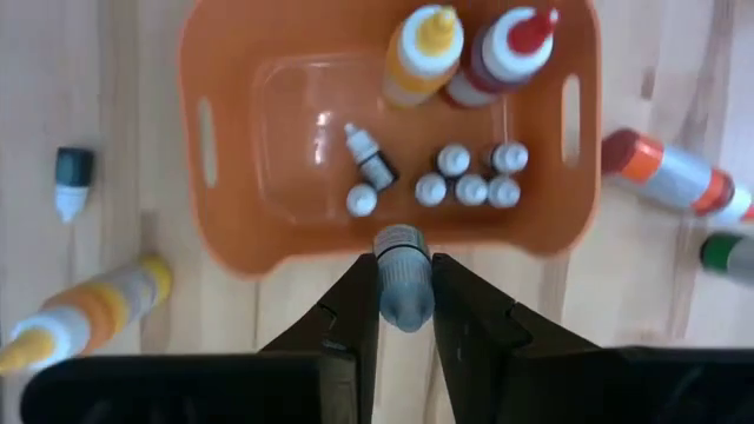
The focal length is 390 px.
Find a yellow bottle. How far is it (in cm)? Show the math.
Pixel: (87, 312)
Opposite edges: (70, 288), (96, 347)
Span in the image = √((96 − 70)² + (347 − 288)²) = 64 px
True span ≈ 3.4 cm
Depth = focal length × true span / span in the image = 390 × 3.4 / 64 = 20.7 cm
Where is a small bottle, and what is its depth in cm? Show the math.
Pixel: (375, 166)
Opposite edges: (345, 125), (389, 186)
Span in the image = √((389 − 345)² + (186 − 125)²) = 75 px
True span ≈ 5.0 cm
Depth = focal length × true span / span in the image = 390 × 5.0 / 75 = 26.0 cm
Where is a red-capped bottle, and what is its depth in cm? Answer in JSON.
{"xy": [511, 46], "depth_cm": 16.3}
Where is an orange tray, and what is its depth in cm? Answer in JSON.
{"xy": [284, 57], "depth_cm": 24.9}
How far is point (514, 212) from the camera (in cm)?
25.1
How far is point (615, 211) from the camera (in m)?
0.279
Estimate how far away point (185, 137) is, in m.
0.183
